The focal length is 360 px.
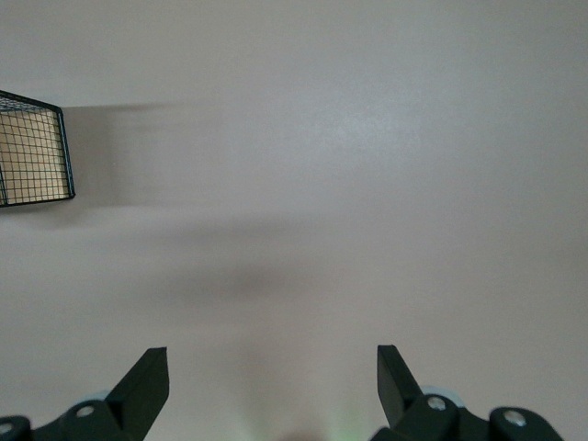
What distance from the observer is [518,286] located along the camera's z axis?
63.0 cm

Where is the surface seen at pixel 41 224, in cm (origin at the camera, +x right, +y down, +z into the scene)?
(-45.8, 0.5, 63.4)

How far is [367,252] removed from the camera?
628 mm

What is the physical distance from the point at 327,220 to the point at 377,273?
131 mm

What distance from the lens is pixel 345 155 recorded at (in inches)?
23.75

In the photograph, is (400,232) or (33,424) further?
(33,424)

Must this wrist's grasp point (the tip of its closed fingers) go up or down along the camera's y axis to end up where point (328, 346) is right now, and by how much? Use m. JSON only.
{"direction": "down", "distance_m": 0.172}

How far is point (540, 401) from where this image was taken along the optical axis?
0.66 meters

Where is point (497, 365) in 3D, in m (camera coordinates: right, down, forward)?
(0.374, 0.266, 0.654)

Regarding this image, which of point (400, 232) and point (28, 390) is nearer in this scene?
point (400, 232)

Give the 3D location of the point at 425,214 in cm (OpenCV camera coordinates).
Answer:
(22.4, -1.3, 61.5)

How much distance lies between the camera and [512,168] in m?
0.60

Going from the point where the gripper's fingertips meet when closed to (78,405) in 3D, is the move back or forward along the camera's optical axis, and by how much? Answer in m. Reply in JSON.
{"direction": "back", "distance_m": 0.059}

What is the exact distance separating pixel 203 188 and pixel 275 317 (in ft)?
0.87

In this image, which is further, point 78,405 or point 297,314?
point 297,314

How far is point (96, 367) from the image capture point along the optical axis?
675mm

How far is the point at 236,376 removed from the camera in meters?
0.67

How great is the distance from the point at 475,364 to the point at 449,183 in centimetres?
34.2

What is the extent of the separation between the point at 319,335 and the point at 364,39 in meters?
0.52

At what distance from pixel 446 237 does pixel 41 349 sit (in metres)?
0.78

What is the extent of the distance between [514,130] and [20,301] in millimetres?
932

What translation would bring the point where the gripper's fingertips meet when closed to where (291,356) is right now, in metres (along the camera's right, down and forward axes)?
(0.002, 0.192, 0.499)

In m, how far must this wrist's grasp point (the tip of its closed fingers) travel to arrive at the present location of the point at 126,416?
0.07

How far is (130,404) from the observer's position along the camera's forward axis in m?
0.12

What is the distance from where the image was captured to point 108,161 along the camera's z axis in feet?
2.01

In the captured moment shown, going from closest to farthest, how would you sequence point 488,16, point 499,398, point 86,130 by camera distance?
1. point 488,16
2. point 86,130
3. point 499,398

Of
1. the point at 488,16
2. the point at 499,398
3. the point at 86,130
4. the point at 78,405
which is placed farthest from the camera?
the point at 499,398
